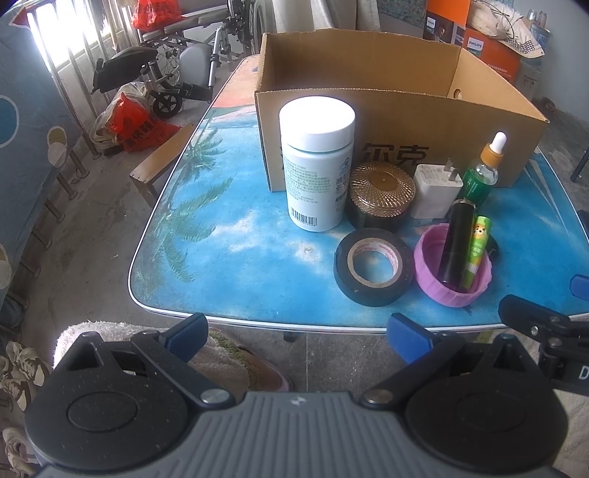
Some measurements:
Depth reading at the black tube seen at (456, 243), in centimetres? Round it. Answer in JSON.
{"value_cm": 20}
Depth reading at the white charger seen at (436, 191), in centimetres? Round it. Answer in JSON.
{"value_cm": 22}
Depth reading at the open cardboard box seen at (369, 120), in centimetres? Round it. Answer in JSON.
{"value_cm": 21}
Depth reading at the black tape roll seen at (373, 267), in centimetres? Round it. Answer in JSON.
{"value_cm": 23}
